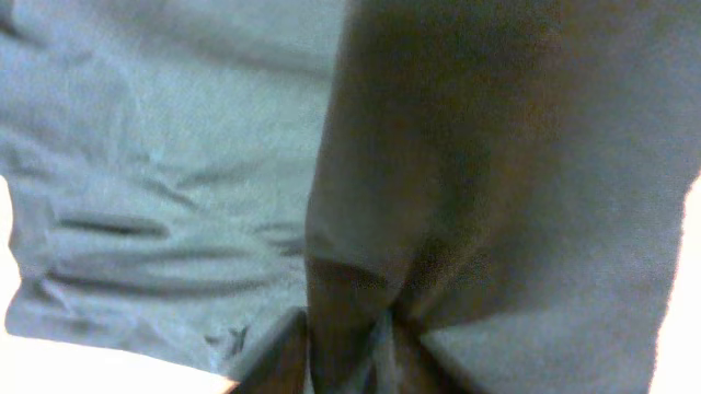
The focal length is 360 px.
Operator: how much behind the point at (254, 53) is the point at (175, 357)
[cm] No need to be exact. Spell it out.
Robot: Seven centimetres
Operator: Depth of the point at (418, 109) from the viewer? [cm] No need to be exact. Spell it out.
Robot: Fifteen centimetres
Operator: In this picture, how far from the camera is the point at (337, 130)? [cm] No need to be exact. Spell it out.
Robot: Sixteen centimetres
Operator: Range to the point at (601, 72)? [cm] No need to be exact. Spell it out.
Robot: Thirteen centimetres
